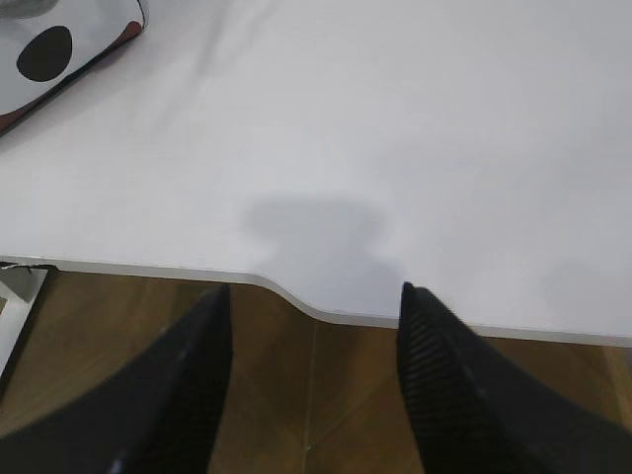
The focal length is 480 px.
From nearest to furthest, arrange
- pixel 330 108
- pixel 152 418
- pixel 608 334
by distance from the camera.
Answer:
pixel 152 418 → pixel 608 334 → pixel 330 108

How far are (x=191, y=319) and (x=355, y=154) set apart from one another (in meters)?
0.318

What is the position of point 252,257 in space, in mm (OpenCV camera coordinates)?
(-48, 27, 350)

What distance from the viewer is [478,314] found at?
32.8cm

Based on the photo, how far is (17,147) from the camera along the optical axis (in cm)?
40.3

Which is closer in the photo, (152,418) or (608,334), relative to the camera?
(152,418)

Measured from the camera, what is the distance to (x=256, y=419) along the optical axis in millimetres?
1117

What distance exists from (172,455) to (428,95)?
1.358 ft

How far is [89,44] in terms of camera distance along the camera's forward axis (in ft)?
1.459

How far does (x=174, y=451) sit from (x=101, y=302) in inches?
51.83

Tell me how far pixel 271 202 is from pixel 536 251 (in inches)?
7.87

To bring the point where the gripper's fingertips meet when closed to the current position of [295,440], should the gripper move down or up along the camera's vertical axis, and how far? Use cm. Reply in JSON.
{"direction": "down", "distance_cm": 47.1}

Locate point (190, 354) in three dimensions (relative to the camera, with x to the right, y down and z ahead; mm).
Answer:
(-23, 24, 87)

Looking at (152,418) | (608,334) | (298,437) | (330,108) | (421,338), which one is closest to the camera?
(152,418)

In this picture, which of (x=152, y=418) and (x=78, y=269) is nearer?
(x=152, y=418)

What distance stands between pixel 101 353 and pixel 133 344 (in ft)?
0.250

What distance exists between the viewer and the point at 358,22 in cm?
50.0

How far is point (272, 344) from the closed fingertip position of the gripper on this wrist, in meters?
1.139

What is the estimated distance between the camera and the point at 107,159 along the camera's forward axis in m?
0.397

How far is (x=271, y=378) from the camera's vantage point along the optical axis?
116.9 centimetres

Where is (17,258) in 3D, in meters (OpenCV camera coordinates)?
(-0.215, 0.028, 0.350)

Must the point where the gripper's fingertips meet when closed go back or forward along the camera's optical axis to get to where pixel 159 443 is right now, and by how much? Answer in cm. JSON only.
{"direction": "back", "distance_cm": 5.1}

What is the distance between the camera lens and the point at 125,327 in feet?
4.016

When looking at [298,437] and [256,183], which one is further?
[298,437]

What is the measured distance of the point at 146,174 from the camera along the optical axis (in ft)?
1.277

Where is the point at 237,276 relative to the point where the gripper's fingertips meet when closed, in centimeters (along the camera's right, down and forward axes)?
(-5.7, 1.6, 22.6)

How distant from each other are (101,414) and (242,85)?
408 mm
